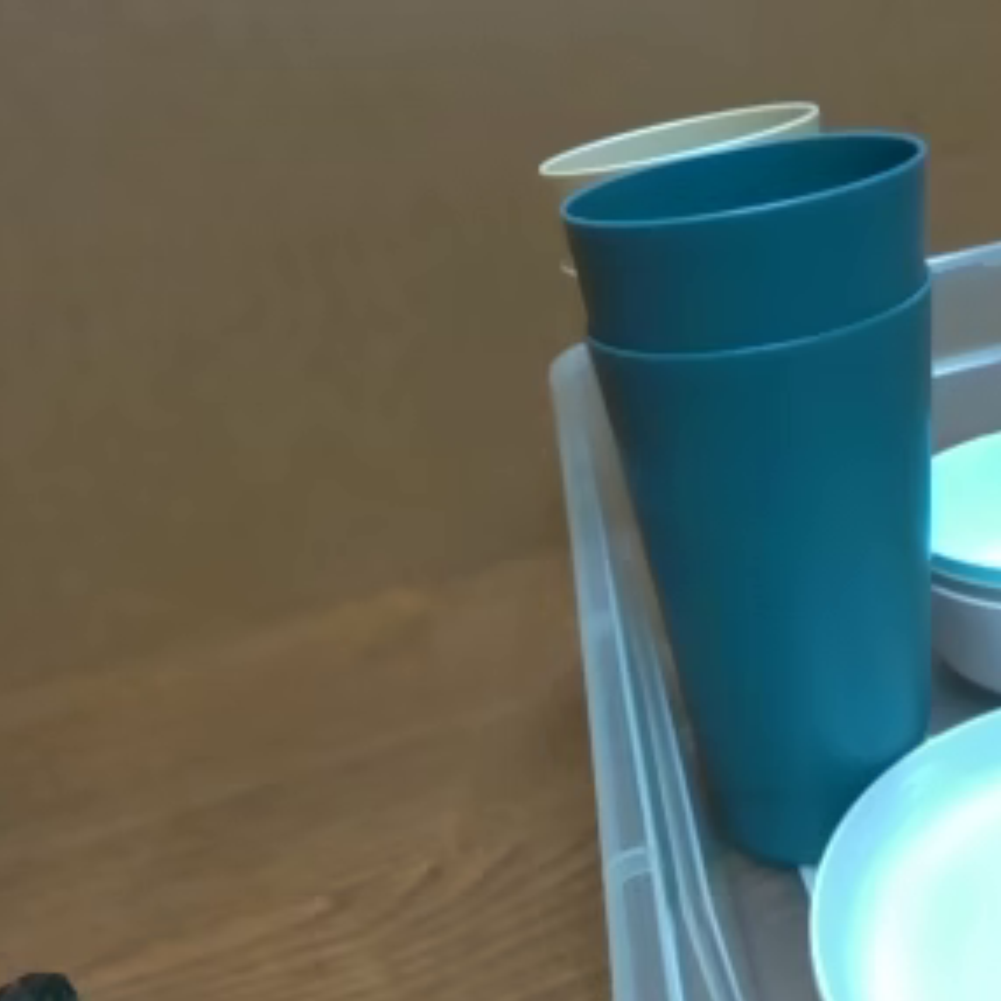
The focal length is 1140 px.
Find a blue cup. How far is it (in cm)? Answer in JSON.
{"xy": [747, 246], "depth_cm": 24.3}
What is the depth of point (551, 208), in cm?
54.4
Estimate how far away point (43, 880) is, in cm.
44.6
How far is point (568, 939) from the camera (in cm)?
35.5
